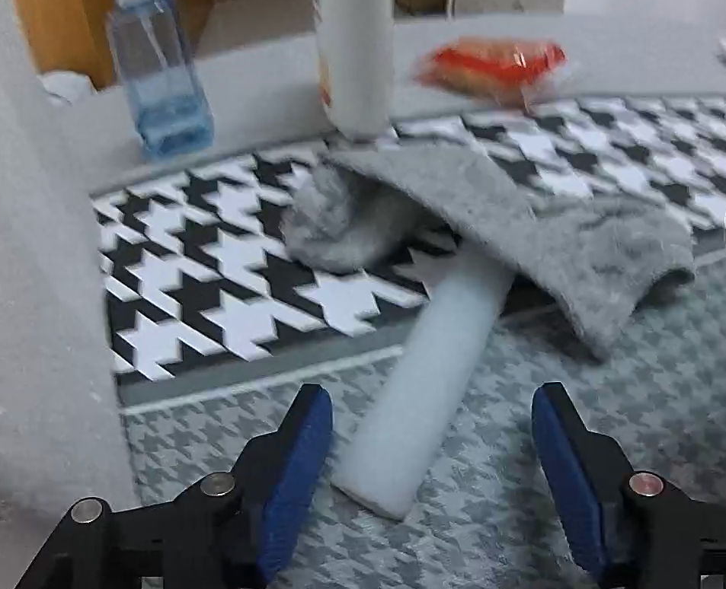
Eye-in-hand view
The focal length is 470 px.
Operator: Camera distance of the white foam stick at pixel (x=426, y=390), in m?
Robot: Maybe 0.130 m.
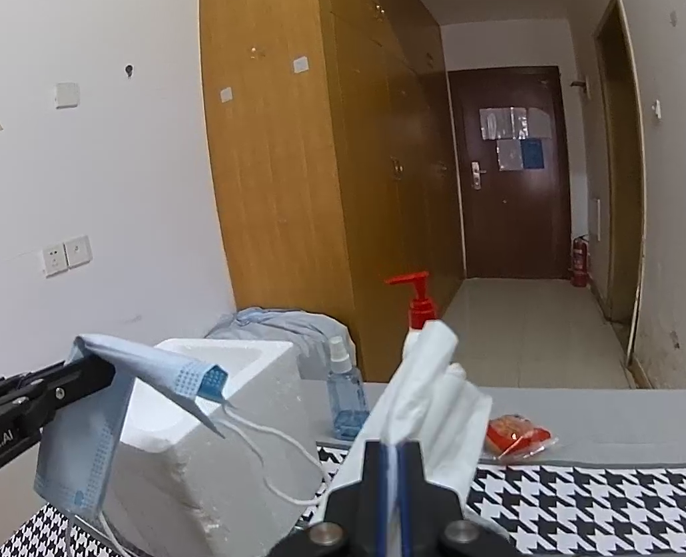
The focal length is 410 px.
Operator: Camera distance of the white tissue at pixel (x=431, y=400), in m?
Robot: Maybe 0.137 m.
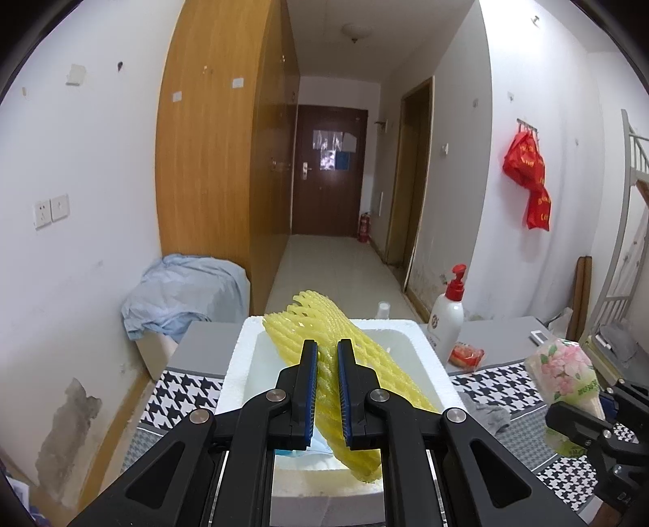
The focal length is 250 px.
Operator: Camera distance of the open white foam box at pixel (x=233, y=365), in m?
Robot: Maybe 0.183 m.
